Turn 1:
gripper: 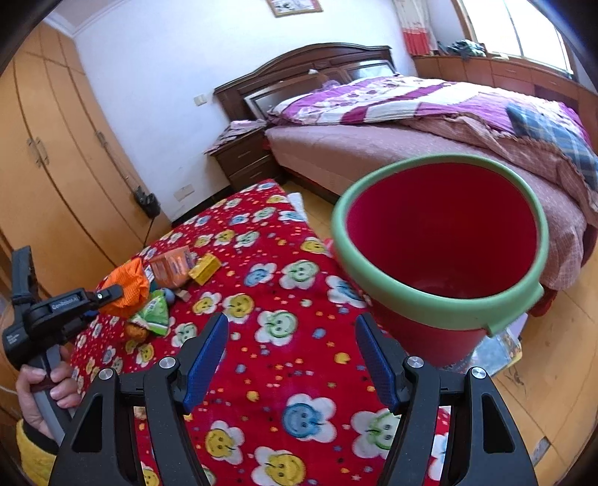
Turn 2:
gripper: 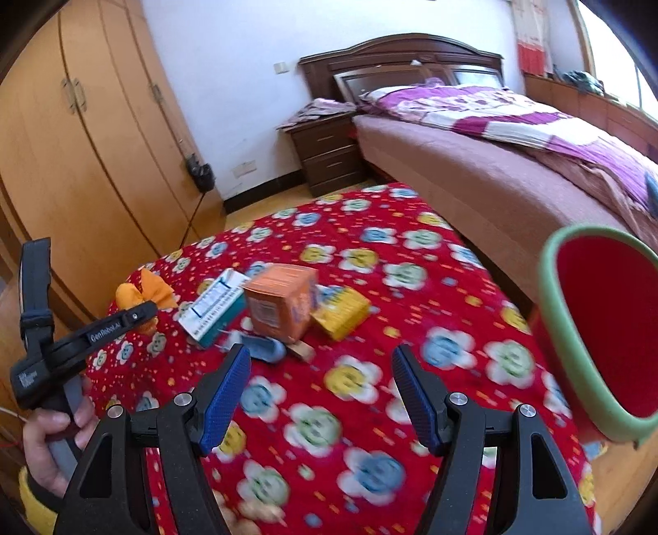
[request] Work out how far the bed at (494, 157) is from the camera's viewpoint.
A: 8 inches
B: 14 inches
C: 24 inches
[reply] C: 24 inches
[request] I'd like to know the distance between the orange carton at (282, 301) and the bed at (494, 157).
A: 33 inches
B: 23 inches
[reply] A: 33 inches
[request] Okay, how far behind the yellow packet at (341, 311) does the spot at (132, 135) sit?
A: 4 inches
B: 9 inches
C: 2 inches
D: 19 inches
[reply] D: 19 inches
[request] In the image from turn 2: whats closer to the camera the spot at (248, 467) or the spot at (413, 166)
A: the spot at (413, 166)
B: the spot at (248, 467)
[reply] B: the spot at (248, 467)
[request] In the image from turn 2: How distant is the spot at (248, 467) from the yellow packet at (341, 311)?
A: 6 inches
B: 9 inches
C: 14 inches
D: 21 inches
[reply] A: 6 inches
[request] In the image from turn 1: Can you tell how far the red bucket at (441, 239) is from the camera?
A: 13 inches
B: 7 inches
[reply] A: 13 inches
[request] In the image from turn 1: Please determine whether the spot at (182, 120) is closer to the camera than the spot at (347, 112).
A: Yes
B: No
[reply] B: No
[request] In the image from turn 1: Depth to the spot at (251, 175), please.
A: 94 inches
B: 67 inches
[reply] B: 67 inches
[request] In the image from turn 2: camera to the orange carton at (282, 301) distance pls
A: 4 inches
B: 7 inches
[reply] B: 7 inches
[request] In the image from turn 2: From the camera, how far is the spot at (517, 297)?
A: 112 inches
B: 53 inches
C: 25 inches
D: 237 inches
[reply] C: 25 inches
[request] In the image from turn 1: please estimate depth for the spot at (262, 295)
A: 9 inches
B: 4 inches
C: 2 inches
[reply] A: 9 inches
